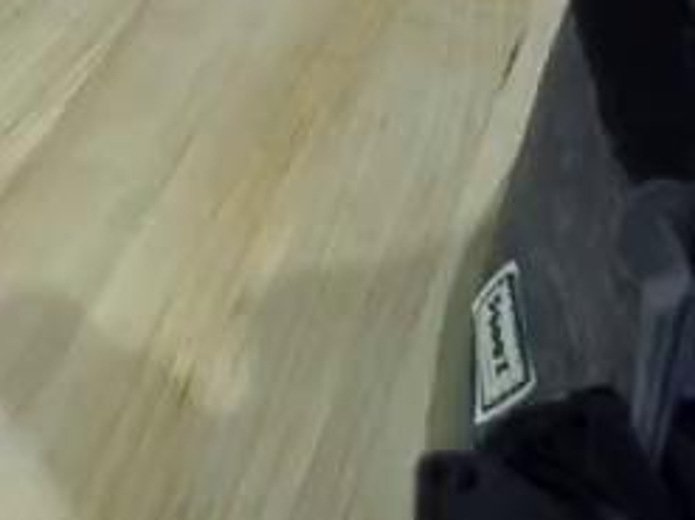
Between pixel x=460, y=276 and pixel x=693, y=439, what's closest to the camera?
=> pixel x=693, y=439
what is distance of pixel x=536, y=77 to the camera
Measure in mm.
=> 368 millimetres
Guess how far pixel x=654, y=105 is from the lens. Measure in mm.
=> 159 millimetres
